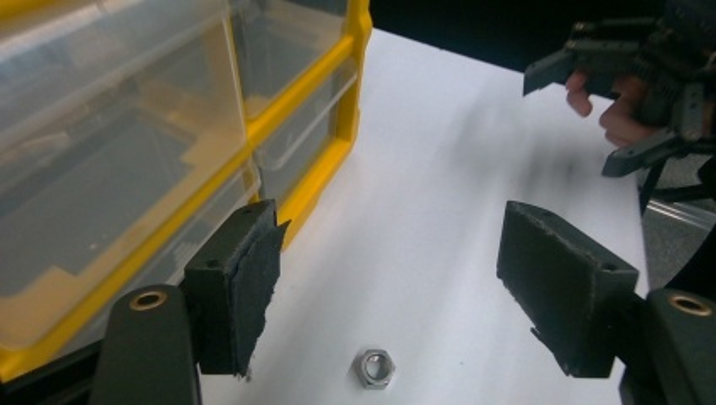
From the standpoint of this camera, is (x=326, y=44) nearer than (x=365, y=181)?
Yes

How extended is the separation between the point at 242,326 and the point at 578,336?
67mm

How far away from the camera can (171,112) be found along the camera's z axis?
0.13m

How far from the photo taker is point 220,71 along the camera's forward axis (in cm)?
14.2

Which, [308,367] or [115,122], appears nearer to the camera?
[115,122]

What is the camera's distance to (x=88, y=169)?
0.350 ft

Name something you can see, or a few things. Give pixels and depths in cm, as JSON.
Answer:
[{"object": "nut", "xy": [375, 368], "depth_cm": 22.6}]

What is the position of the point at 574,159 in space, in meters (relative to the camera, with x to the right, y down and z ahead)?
(0.226, -0.045, 0.380)

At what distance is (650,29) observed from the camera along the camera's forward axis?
267 millimetres

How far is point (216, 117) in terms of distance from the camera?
0.15m

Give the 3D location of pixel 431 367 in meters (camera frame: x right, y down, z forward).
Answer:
(0.048, 0.107, 0.238)

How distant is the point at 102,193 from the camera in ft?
0.38

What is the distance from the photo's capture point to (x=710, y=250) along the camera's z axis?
42.4 centimetres

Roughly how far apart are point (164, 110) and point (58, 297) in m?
0.07

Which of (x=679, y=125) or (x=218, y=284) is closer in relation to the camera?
(x=218, y=284)

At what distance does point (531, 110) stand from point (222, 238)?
433mm

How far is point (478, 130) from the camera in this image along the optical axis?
1.289 feet

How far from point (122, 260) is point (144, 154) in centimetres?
4.1
